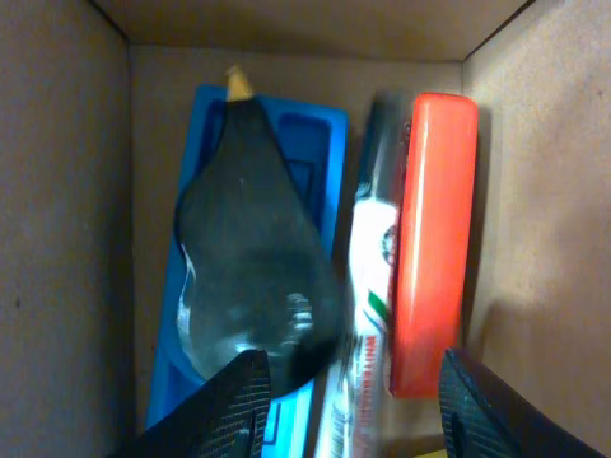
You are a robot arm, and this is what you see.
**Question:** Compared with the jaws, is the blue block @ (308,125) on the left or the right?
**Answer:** left

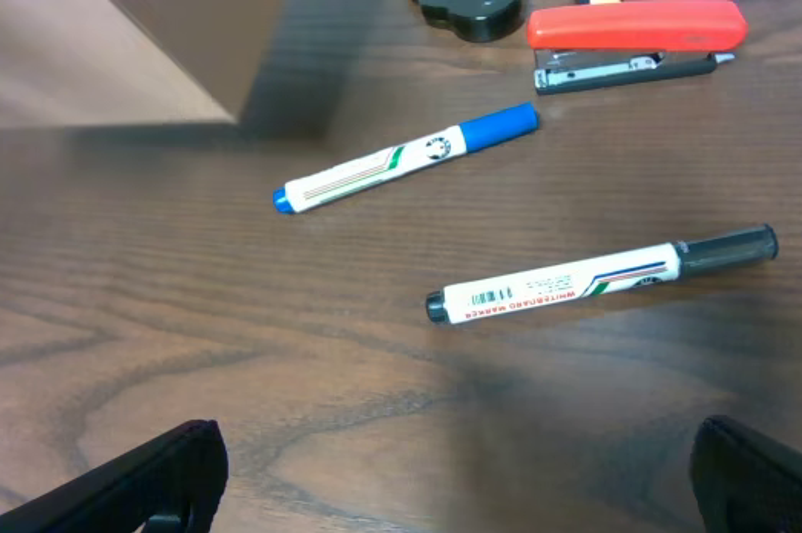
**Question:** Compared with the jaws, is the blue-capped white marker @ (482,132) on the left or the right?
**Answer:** right

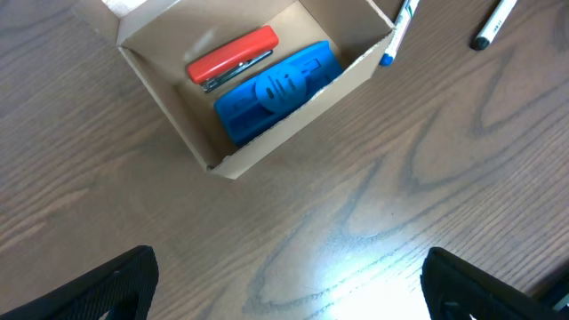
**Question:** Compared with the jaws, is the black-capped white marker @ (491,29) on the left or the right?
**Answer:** right

